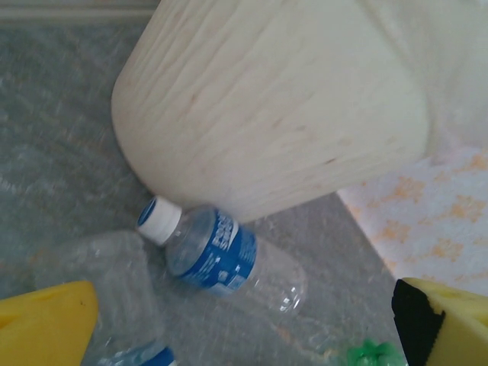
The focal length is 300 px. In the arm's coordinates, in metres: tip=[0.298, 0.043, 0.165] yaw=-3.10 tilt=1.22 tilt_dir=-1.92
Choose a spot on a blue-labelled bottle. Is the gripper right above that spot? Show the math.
Blue-labelled bottle: pixel (217, 255)
Going straight down, the gripper lands at: (67, 340)
Offset right in the picture ≈ 0.067 m
Offset up in the picture ≈ 0.056 m
Picture right, in the arm's axes = (cos(yaw), sin(yaw)) = (cos(-3.10), sin(-3.10)) = (-0.999, -0.042)
Picture up, in the arm's axes = (-sin(yaw), cos(yaw)) = (0.042, -0.999)
Move = offset right * picture right + offset up * picture up = 0.067 * (-0.999, -0.042) + 0.056 * (0.042, -0.999) = (-0.065, -0.059) m
New position = tip + move = (0.298, 0.043) + (-0.065, -0.059) = (0.233, -0.016) m
Length of the move = sqrt((-0.065)^2 + (-0.059)^2) = 0.088 m
Lined up (within 0.02 m)? 0.088 >= 0.02, so no
